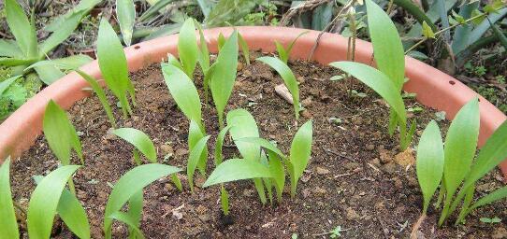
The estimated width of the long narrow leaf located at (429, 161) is 0.020 meters.
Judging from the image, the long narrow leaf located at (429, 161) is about 0.070 meters long.
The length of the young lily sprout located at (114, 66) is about 0.083 meters.
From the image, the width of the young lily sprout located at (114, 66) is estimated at 0.023 meters.
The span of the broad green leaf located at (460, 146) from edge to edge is 0.023 meters.
